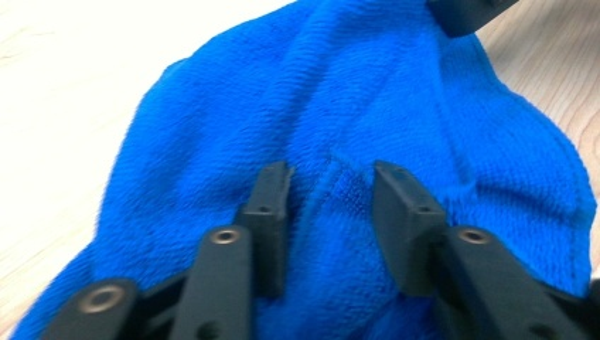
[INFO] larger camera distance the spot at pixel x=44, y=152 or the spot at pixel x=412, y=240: The spot at pixel x=44, y=152.
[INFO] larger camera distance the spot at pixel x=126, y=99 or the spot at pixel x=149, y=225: The spot at pixel x=126, y=99.
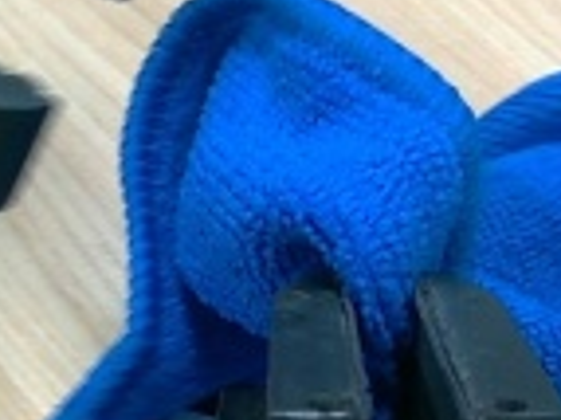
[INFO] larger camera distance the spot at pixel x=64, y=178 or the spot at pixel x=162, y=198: The spot at pixel x=64, y=178.
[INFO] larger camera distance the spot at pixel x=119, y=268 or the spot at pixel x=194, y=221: The spot at pixel x=119, y=268.
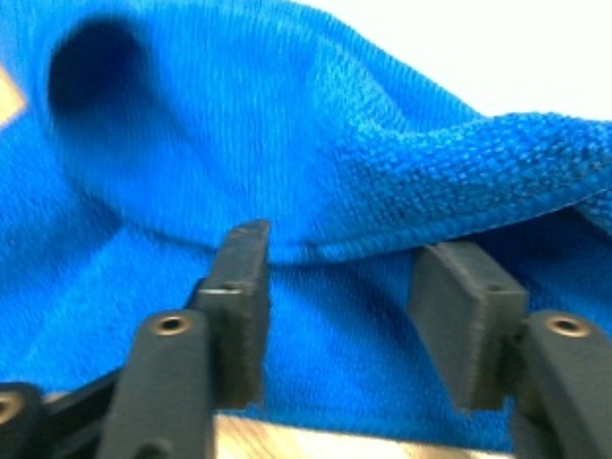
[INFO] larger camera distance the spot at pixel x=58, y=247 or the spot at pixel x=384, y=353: The spot at pixel x=58, y=247.
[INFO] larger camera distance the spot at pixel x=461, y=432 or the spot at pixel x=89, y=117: The spot at pixel x=89, y=117.
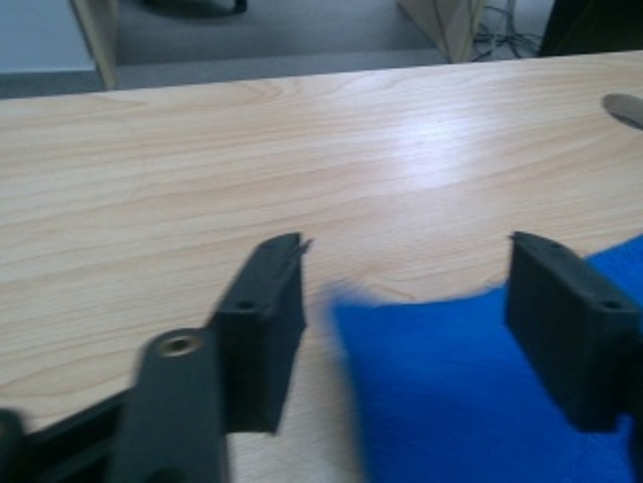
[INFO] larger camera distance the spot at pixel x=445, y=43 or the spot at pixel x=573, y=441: The spot at pixel x=445, y=43.
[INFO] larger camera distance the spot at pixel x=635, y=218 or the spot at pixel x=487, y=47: The spot at pixel x=487, y=47.
